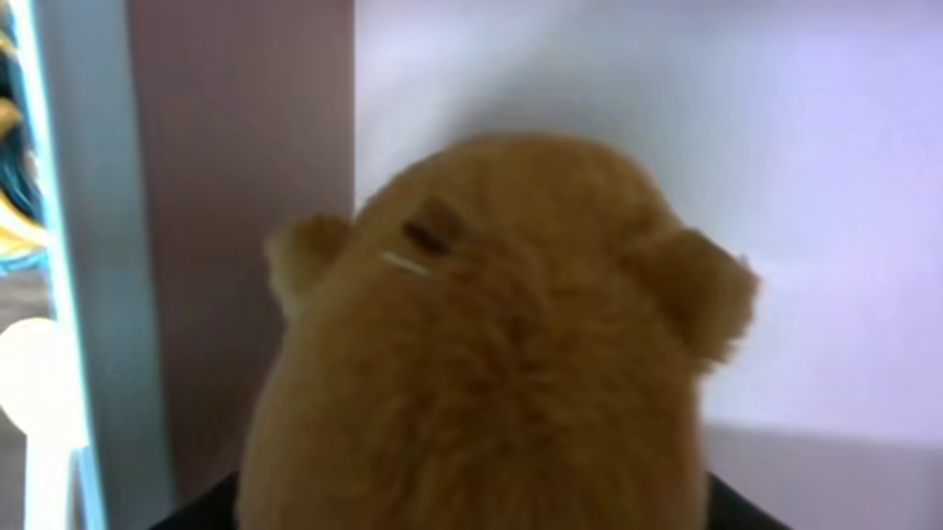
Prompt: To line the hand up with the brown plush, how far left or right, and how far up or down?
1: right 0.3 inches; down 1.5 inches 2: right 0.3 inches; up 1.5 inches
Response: 2

